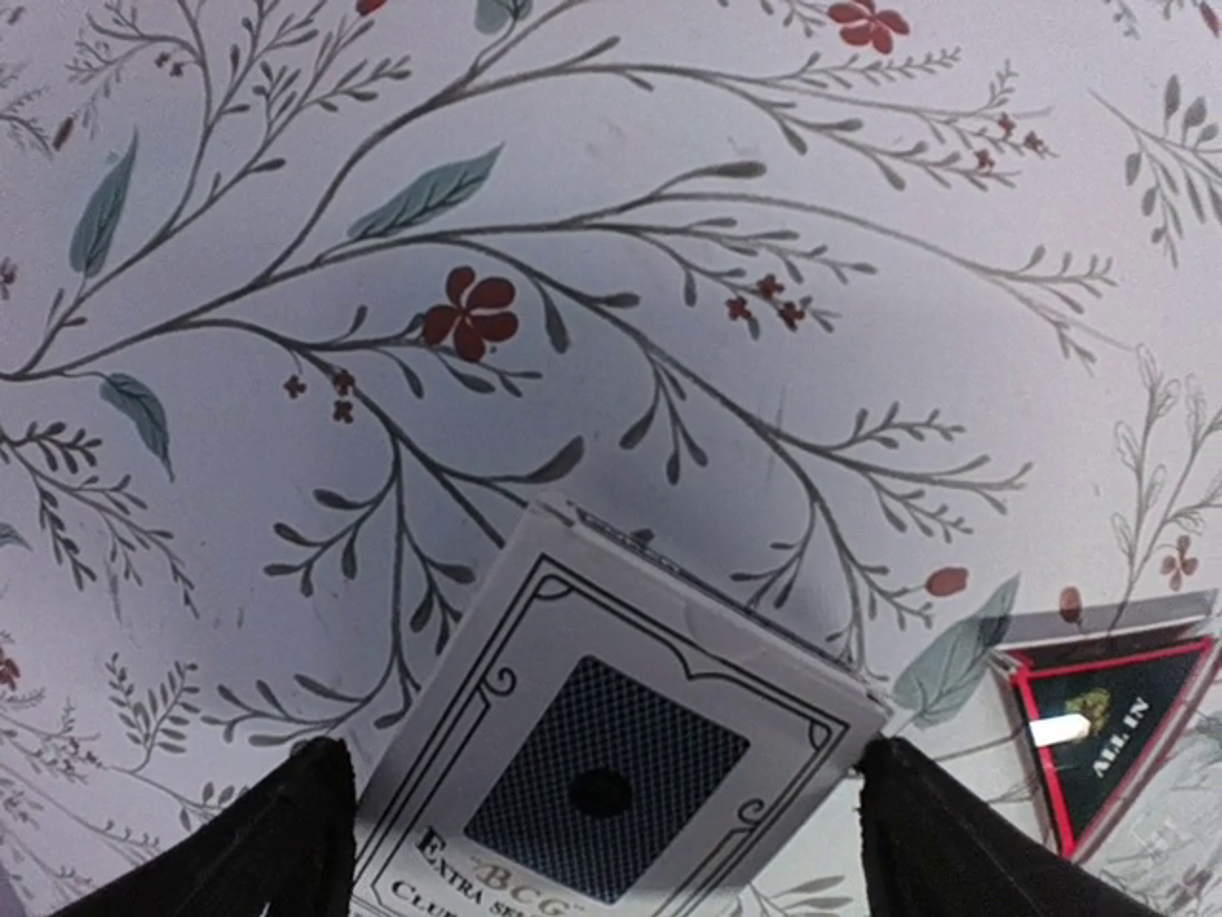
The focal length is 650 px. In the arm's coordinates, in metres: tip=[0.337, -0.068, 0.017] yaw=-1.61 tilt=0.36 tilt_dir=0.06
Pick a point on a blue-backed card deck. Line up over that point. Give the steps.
Blue-backed card deck: at (617, 744)
Spot straight below the gripper: (608, 763)
Offset right in the picture: about 0.001 m
Offset up in the picture: about 0.003 m
Picture right, in the arm's axes = (cos(yaw), sin(yaw)) = (cos(-1.61), sin(-1.61)) = (-0.039, -0.999)
Picture up, in the arm's axes = (-sin(yaw), cos(yaw)) = (0.999, -0.039)
Move = offset right * picture right + offset up * picture up = 0.001 * (-0.039, -0.999) + 0.003 * (0.999, -0.039) = (0.003, -0.001) m
Target = tip + move = (0.337, -0.068) + (0.003, -0.001) = (0.340, -0.069) m
Distance to move = sqrt(0.003^2 + (-0.001)^2) = 0.003 m
Lined up before the move (within 0.02 m)? 0.003 < 0.02, so yes
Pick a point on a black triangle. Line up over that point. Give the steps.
Black triangle: at (1131, 692)
Spot straight below the gripper: (608, 763)
Offset right in the picture: about 0.109 m
Offset up in the picture: about 0.000 m
Picture right, in the arm's axes = (cos(yaw), sin(yaw)) = (cos(-1.61), sin(-1.61)) = (-0.039, -0.999)
Picture up, in the arm's axes = (-sin(yaw), cos(yaw)) = (0.999, -0.039)
Move = offset right * picture right + offset up * picture up = 0.109 * (-0.039, -0.999) + 0.000 * (0.999, -0.039) = (-0.004, -0.109) m
Target = tip + move = (0.337, -0.068) + (-0.004, -0.109) = (0.333, -0.177) m
Distance to move = sqrt((-0.004)^2 + (-0.109)^2) = 0.109 m
Lined up before the move (within 0.02 m)? 0.109 >= 0.02, so no
